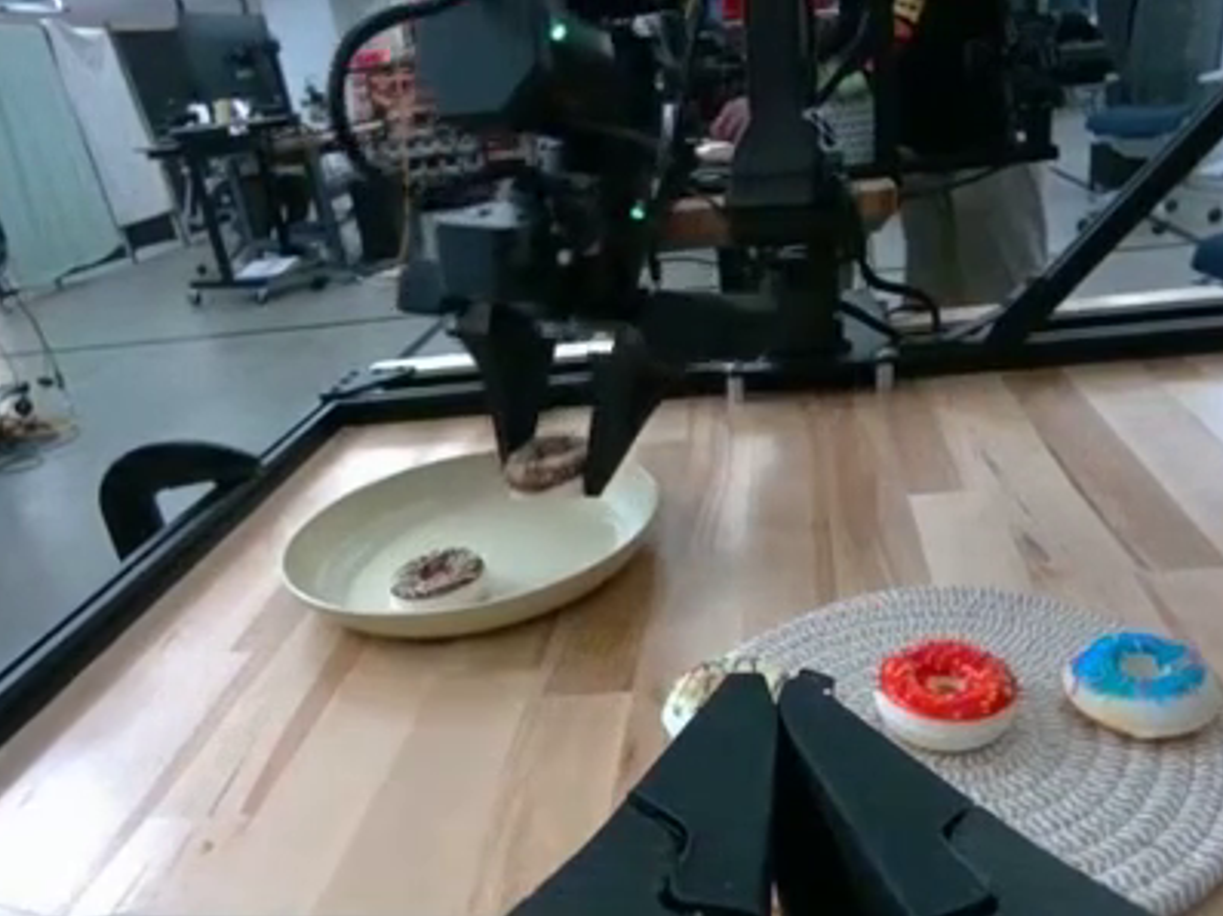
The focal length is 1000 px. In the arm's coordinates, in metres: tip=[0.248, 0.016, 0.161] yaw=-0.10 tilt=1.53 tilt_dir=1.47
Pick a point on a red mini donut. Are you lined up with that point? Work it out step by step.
Red mini donut: at (951, 687)
Spot straight below the gripper: below the image
Gap right in the image ≈ 0.068 m
Gap up in the image ≈ 0.224 m
Image right, in the arm's axes = (cos(yaw), sin(yaw)) = (cos(-0.10), sin(-0.10)) = (0.995, -0.100)
Image up, in the arm's axes = (-sin(yaw), cos(yaw)) = (0.100, 0.995)
Move = gap right × image right + gap up × image up = 0.068 × (0.995, -0.100) + 0.224 × (0.100, 0.995) = (0.090, 0.216) m
New position = tip + move = (0.248, 0.016) + (0.090, 0.216) = (0.338, 0.232) m
Length of the move = √(0.090² + 0.216²) = 0.234 m
Lined up (within 0.02 m)? 0.234 ≥ 0.02, so no
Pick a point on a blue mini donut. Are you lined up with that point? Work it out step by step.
Blue mini donut: at (1138, 677)
Spot straight below the gripper: below the image
Gap right in the image ≈ 0.132 m
Gap up in the image ≈ 0.214 m
Image right, in the arm's axes = (cos(yaw), sin(yaw)) = (cos(-0.10), sin(-0.10)) = (0.995, -0.100)
Image up, in the arm's axes = (-sin(yaw), cos(yaw)) = (0.100, 0.995)
Move = gap right × image right + gap up × image up = 0.132 × (0.995, -0.100) + 0.214 × (0.100, 0.995) = (0.153, 0.200) m
New position = tip + move = (0.248, 0.016) + (0.153, 0.200) = (0.401, 0.216) m
Length of the move = √(0.153² + 0.200²) = 0.252 m
Lined up (within 0.02 m)? 0.252 ≥ 0.02, so no
